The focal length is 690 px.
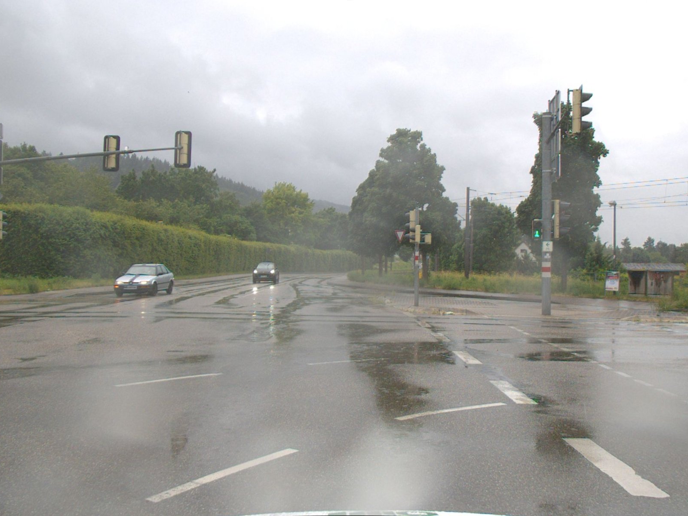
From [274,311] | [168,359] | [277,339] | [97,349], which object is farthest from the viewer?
[274,311]

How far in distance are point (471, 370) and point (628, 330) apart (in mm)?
8629

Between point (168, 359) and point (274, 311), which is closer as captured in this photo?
point (168, 359)

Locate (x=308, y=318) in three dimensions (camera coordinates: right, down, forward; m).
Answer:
(-0.95, 1.55, 18.77)

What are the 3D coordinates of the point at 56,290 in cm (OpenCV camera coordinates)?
(-1332, 141, 3222)

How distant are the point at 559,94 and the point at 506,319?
7.40 m

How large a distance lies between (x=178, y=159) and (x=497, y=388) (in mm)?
20577

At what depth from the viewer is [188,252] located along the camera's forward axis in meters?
60.9

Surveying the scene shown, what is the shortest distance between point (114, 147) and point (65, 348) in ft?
55.3

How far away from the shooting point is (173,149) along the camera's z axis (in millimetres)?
26391

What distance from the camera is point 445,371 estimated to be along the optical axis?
9634 mm

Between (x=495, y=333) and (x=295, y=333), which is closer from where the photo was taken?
(x=295, y=333)

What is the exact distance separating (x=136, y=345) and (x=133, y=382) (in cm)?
382

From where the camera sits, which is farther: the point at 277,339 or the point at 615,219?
the point at 615,219

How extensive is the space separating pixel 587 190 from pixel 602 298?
5.24 metres

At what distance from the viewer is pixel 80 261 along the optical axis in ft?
130

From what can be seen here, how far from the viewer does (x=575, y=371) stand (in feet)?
32.6

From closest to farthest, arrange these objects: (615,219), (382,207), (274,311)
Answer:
1. (274,311)
2. (615,219)
3. (382,207)

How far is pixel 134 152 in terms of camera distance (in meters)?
26.8

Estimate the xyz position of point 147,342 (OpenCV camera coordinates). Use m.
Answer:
(-3.62, 1.48, 12.80)

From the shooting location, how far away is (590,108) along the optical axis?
18443 millimetres

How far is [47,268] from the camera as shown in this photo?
38.5 m

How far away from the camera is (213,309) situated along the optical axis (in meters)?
21.3
